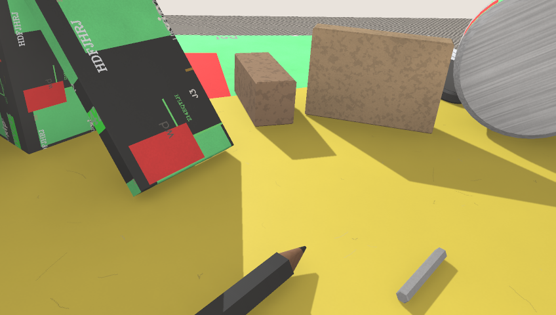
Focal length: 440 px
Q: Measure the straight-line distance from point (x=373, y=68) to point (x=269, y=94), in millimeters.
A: 62
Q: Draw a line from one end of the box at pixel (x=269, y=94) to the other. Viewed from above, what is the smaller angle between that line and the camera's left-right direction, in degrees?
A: 73
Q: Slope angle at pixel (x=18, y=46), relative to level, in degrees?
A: 90
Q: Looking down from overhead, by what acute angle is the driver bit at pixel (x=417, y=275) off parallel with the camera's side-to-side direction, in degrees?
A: 48
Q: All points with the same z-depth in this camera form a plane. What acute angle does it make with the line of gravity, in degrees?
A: 29
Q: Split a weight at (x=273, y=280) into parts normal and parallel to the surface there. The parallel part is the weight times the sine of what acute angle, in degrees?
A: 60
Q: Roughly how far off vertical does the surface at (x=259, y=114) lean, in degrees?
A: 0
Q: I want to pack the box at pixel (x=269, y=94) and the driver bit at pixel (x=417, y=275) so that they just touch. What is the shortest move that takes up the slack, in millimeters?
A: 123
